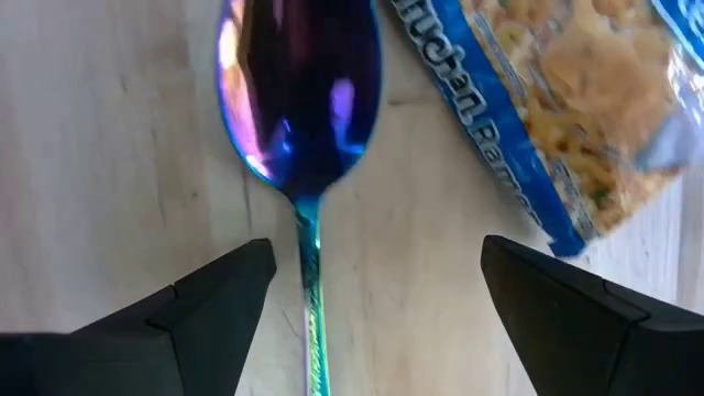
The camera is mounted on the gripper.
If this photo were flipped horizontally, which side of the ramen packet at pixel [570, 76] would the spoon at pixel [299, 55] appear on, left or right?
Right

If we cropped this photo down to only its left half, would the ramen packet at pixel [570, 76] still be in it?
No

